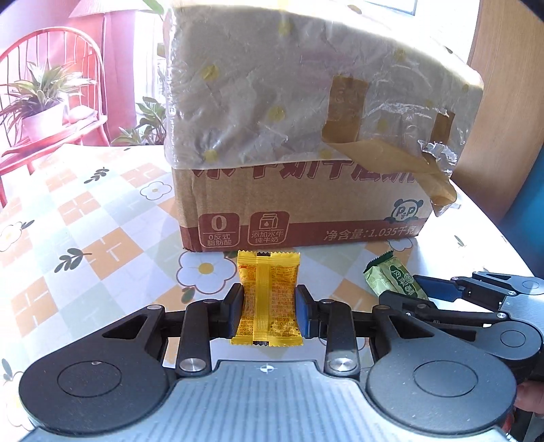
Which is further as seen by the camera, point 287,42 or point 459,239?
point 459,239

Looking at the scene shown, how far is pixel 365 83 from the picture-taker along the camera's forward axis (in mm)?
148

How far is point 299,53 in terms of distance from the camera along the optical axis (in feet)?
0.42

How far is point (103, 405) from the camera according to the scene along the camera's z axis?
3.9 centimetres

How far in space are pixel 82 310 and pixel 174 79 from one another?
0.20 meters

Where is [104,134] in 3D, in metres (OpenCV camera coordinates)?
(-0.534, -0.315, 0.666)

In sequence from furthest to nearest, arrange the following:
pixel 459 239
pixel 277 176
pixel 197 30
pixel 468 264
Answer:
pixel 459 239
pixel 468 264
pixel 277 176
pixel 197 30

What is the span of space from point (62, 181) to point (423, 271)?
0.53 meters

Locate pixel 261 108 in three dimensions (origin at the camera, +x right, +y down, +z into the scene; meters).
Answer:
(-0.004, -0.080, 0.153)

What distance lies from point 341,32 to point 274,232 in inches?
6.97

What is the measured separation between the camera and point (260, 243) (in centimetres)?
24.4

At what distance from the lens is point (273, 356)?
0.18 m

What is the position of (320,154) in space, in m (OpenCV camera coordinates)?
(0.039, -0.056, 0.180)

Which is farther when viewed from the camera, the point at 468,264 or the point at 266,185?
the point at 468,264

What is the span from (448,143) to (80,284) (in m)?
0.39

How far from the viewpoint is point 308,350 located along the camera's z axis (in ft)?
0.60

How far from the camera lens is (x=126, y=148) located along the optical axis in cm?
39.5

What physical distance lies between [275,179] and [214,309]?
0.12 metres

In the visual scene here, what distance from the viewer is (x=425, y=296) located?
19.3 cm

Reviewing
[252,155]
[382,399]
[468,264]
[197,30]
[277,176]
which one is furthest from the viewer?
[468,264]

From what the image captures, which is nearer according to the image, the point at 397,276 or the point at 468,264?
the point at 397,276

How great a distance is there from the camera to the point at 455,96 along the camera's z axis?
6.23 inches

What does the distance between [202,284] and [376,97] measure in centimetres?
21.1
